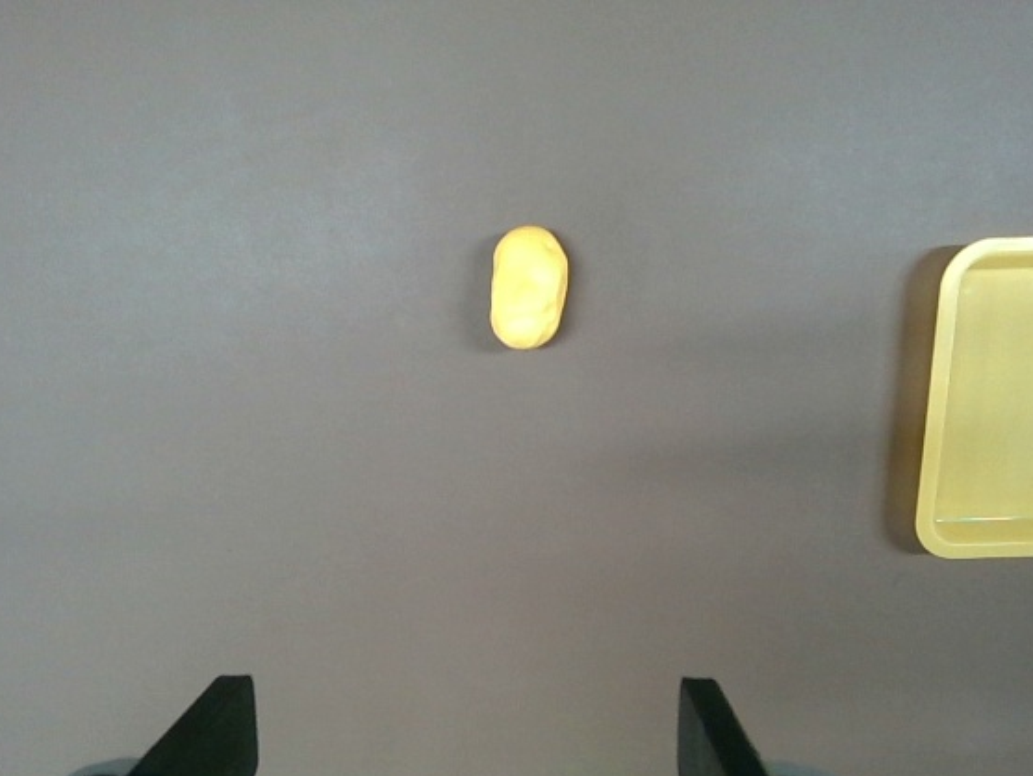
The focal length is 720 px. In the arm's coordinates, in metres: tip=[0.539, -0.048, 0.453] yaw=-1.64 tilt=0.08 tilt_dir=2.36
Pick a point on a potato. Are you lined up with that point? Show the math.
Potato: at (529, 288)
Spot straight below the gripper: (530, 447)
Gap right in the picture: about 0.003 m
Gap up in the picture: about 0.128 m
Picture right, in the arm's axes = (cos(yaw), sin(yaw)) = (cos(-1.64), sin(-1.64)) = (-0.069, -0.998)
Picture up, in the arm's axes = (-sin(yaw), cos(yaw)) = (0.998, -0.069)
Move = gap right * picture right + gap up * picture up = 0.003 * (-0.069, -0.998) + 0.128 * (0.998, -0.069) = (0.128, -0.012) m
New position = tip + move = (0.539, -0.048) + (0.128, -0.012) = (0.667, -0.060) m
Distance to move = sqrt(0.128^2 + (-0.012)^2) = 0.129 m
Lined up (within 0.02 m)? 0.129 >= 0.02, so no
